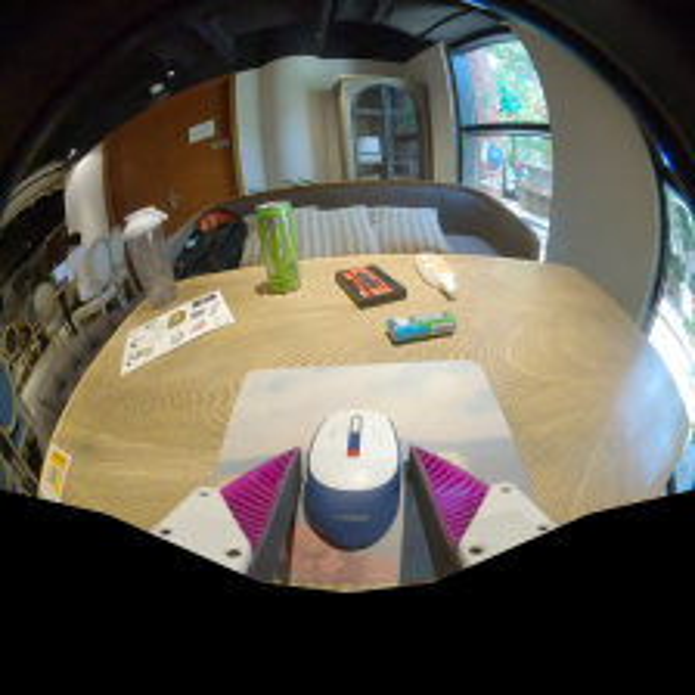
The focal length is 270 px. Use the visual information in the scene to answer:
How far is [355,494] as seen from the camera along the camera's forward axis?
0.466ft

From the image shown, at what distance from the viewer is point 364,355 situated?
0.308 meters

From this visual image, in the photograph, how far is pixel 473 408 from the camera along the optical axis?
0.770ft

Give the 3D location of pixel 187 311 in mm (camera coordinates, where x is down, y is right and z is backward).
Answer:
(-64, -295, -434)

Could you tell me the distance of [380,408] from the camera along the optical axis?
246 mm

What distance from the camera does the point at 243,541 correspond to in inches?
2.58

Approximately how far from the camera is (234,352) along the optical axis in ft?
1.086

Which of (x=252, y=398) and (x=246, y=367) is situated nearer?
(x=252, y=398)

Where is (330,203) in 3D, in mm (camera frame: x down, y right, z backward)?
(-776, -96, -1322)

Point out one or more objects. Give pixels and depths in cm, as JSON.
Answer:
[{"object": "table", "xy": [560, 358], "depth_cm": 27.5}, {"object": "grey mat", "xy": [373, 398], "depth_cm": 25.5}, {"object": "mouse", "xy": [352, 473], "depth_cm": 15.2}]

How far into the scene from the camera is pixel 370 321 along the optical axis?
363 millimetres

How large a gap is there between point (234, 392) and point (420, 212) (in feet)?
4.266

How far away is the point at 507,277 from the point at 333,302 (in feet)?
1.161

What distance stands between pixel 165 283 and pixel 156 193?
9.864 ft

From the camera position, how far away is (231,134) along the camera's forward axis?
201.1 cm

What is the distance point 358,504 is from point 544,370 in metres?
0.268

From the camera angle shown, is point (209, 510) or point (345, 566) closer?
point (209, 510)

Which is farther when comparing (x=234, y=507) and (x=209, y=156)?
(x=209, y=156)
